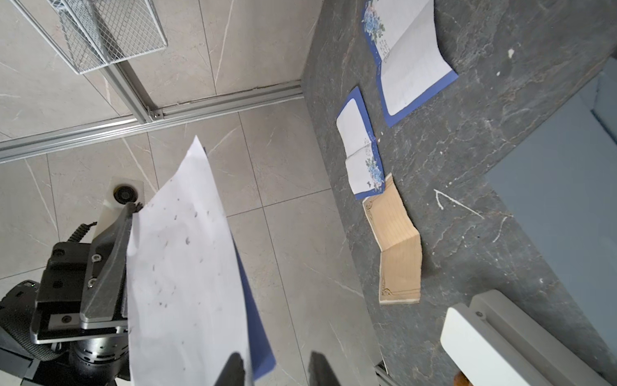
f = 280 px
How distant is pixel (153, 156) from pixel (569, 82), in cm? Format: JSON
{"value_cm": 75.1}
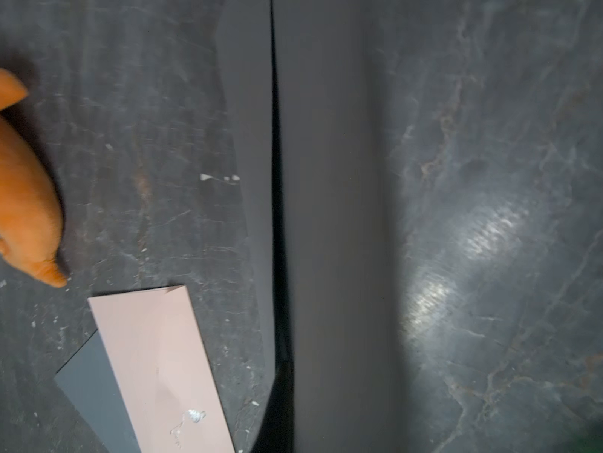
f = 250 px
How distant is pixel (433, 164) from pixel (11, 55), in cm? Format: JSON
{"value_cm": 33.1}
